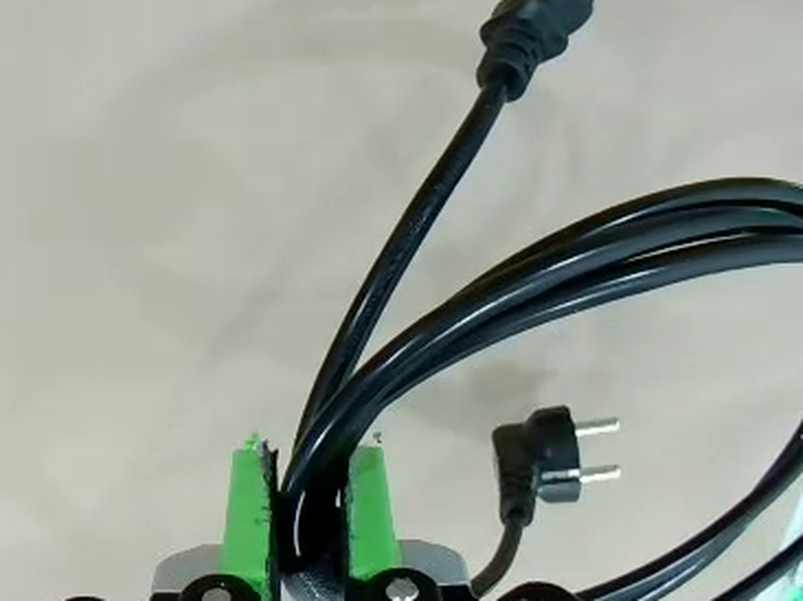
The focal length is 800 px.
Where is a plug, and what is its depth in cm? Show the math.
Position in the image: (536, 450)
Edges: (553, 406), (563, 500)
Apparent size = √((563 - 553)² + (500 - 406)²) = 95 px
True size ≈ 3.6 cm
Distance = focal length · true size / apparent size = 800 · 3.6 / 95 = 30.3 cm
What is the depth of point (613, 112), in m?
0.269
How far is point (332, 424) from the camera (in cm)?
14.2
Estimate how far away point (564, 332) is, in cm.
29.7
